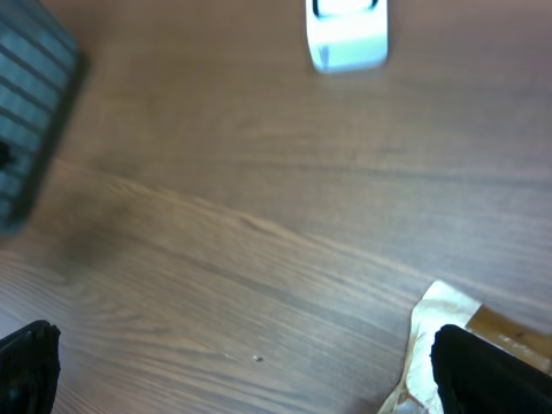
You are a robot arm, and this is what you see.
**Tell me the distance from the viewpoint to point (8, 382). I need it in mm. No need to be exact. Just the number.**
72

**What distance is point (231, 262) from the camera at (mm)? No need to be exact. Just the number.**
445

**How far back from the lens is point (399, 273) (mm)? No need to be exact. Just the number.**
387

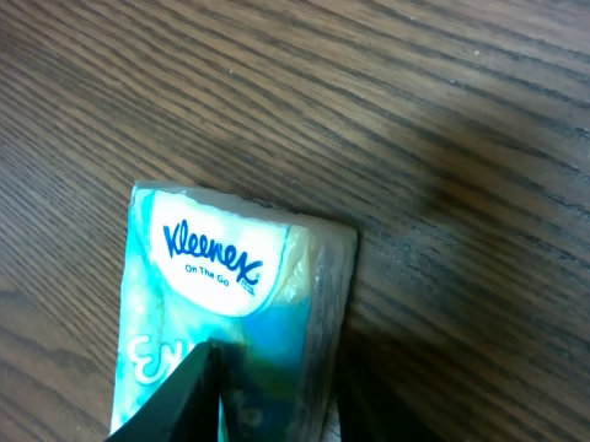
**Tell me the distance from the viewpoint to point (14, 373). I need it in mm. No need to be exact. Just the number.**
160

**What distance is point (585, 22) from the camera at (mm)? No need to be exact. Just the number.**
77

**How far back from the lens is point (443, 303) (mm)? No need to be exact. Just the number.**
91

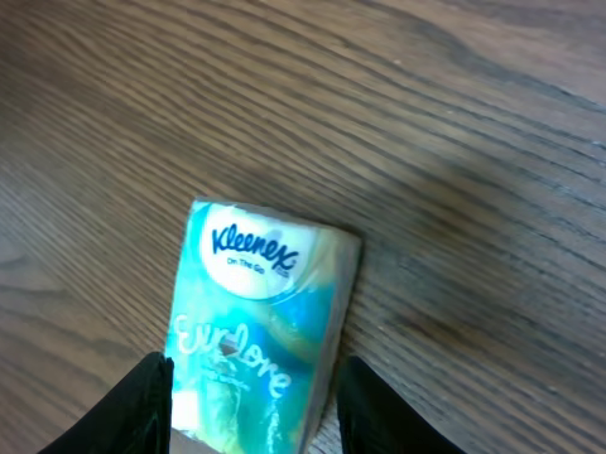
**Tell me the distance from the viewpoint to point (54, 435). I need it in mm. No need to be exact. Just the number.**
184

**What distance is point (46, 97) from the camera at (mm)? No need to be exact. Just the number.**
188

**How far back from the lens is point (451, 236) (mm)? No need to be exact. Just the number.**
126

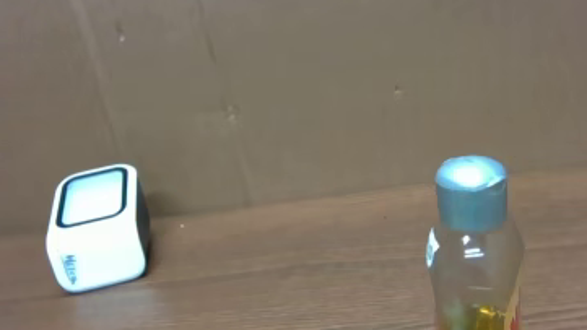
**Tell me the distance from the viewpoint to point (313, 70). I need it in mm. No need to be exact. Just the number.**
585

**What distance is point (353, 321) from the camera at (mm)? No need to be exact. Just the number.**
403

**How far back from the lens is point (0, 285) (mm)? No need to be exact. Just the number.**
580

